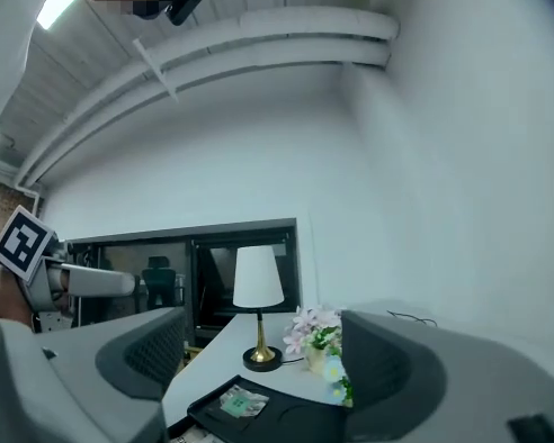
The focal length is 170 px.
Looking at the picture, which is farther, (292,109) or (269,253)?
(292,109)

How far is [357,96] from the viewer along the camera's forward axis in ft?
3.561

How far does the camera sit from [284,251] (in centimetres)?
135.3

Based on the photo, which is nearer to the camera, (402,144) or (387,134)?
(402,144)

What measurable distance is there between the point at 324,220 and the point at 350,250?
0.248m

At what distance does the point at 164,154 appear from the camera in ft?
4.340

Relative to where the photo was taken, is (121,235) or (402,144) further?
(121,235)

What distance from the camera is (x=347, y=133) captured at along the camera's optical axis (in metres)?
1.234

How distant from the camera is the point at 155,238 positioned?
4.837 feet

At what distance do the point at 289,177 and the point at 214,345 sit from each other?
108.1cm

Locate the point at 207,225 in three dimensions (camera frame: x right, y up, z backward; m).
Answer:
(-0.497, -0.026, -1.153)

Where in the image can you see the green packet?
(238, 403)

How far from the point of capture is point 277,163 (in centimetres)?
122.0

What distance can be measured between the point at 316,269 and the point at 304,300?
0.208 metres

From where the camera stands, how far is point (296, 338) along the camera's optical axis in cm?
37.7

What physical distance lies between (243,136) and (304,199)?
73.5 cm

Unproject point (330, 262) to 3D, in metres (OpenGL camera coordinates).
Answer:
(0.336, -0.253, -1.023)

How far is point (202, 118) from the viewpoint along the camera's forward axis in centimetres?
137.4
